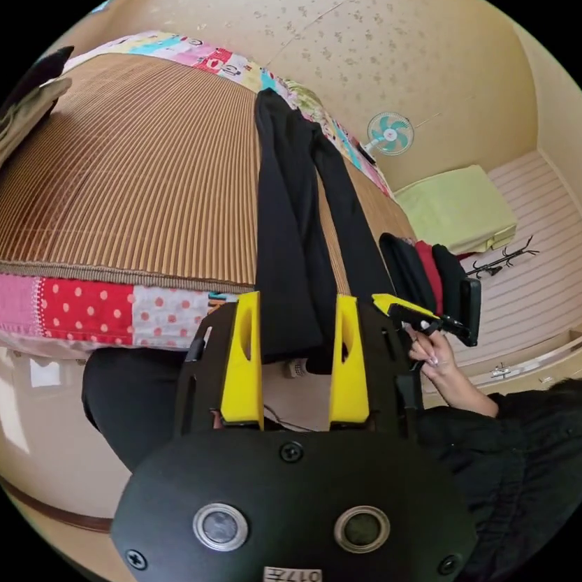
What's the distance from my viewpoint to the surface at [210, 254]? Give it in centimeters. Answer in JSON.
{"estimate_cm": 25}
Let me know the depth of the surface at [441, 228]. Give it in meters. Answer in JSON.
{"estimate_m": 1.58}
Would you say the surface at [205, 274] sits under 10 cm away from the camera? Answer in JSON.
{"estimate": false}
